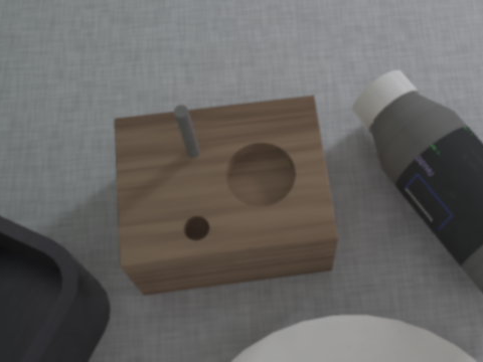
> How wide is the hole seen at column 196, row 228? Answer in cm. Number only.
1.0
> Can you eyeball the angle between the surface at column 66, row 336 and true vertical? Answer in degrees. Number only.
0
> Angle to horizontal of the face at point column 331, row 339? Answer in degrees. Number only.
12
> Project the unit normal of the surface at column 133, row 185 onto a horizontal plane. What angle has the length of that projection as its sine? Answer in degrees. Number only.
0
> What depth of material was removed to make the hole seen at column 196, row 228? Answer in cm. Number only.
1.0
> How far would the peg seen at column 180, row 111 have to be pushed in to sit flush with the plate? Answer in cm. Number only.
3.6
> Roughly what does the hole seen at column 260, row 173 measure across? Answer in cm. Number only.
2.9
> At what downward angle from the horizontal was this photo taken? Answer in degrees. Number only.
67
